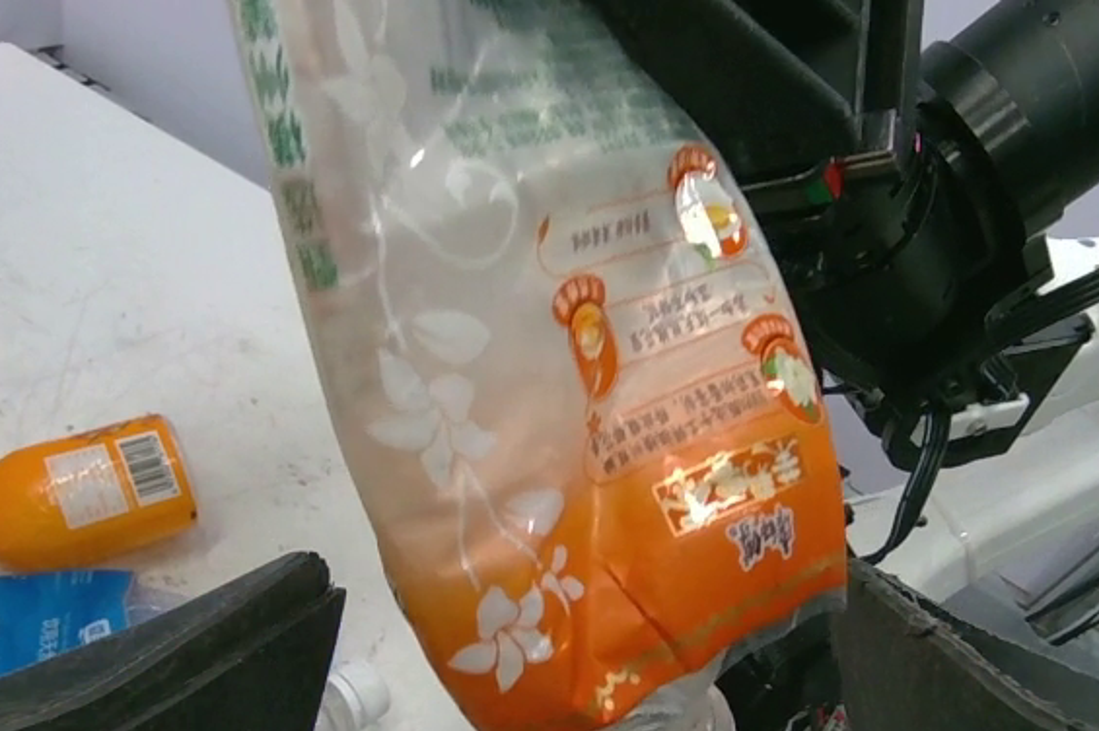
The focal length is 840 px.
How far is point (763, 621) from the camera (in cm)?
11.1
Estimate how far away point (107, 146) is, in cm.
67.6
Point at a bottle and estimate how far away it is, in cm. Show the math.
Location: (80, 500)
Edge pixels: (30, 447), (62, 569)
Size in the image = √((62 − 30)² + (569 − 447)²) = 126 px
Real size ≈ 5.9 cm
Distance = focal length × real size ÷ size in the image = 840 × 5.9 ÷ 126 = 39.3 cm
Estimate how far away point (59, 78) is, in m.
0.714
